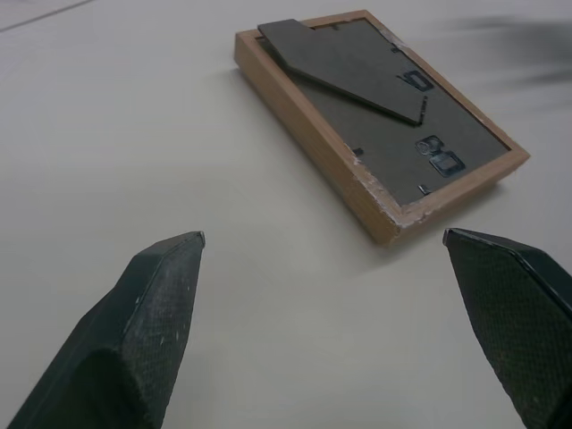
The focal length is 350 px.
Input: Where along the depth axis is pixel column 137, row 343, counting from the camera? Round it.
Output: approximately 6 cm
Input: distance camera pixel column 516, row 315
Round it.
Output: approximately 7 cm
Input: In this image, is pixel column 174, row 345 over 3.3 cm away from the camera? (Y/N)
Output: Y
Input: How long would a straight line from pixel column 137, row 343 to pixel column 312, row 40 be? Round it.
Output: approximately 23 cm
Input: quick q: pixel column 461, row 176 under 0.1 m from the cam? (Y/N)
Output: N
